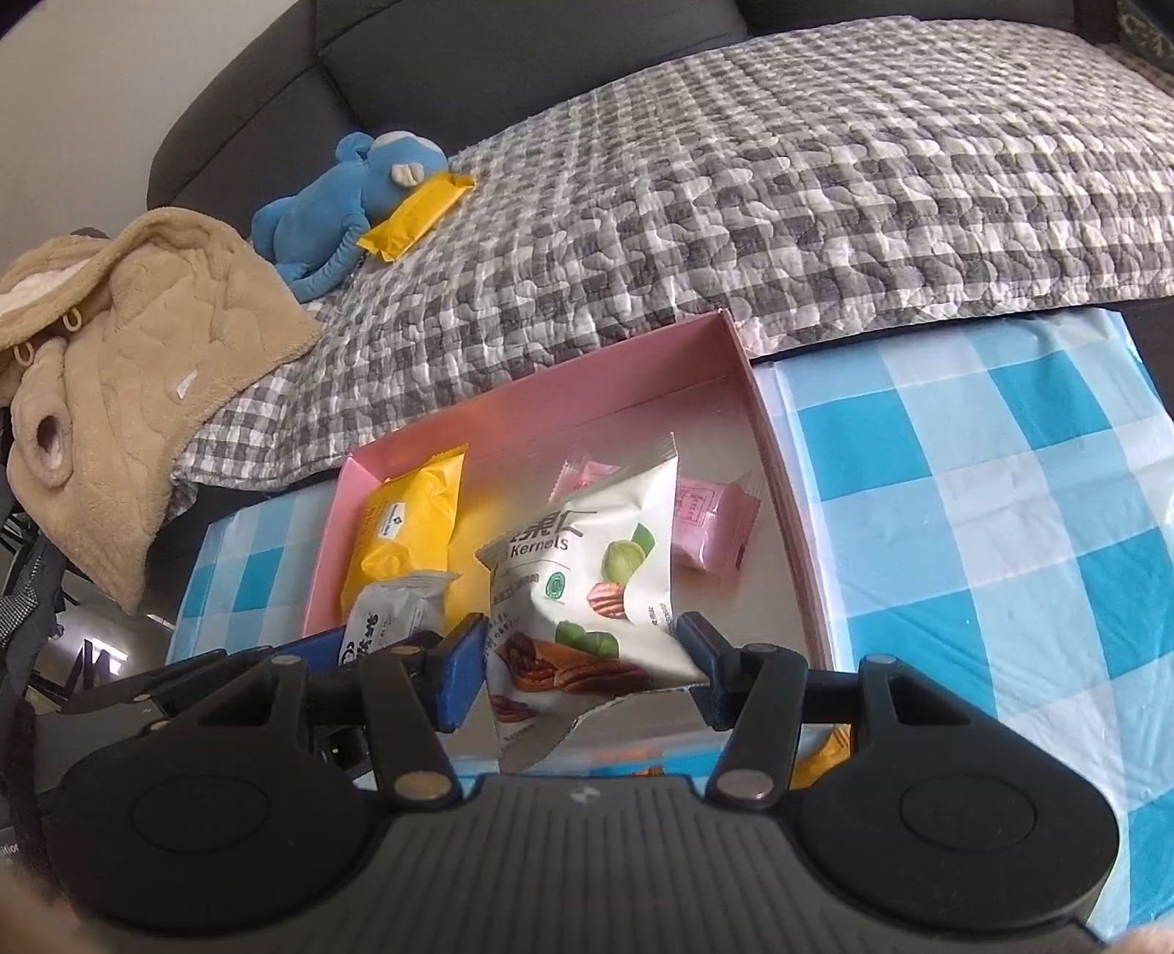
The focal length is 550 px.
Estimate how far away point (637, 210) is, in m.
0.30
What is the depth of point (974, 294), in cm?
22.4
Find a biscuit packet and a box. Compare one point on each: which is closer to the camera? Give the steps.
Biscuit packet: at (580, 617), depth ≈ 11.5 cm
Box: at (682, 379), depth ≈ 29.0 cm
Comparison: 11.5 < 29.0
Closer to the camera: biscuit packet
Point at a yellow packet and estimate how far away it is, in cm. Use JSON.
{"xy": [405, 531], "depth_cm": 27.7}
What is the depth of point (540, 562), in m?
0.12
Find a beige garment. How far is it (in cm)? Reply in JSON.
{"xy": [181, 316], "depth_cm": 57.8}
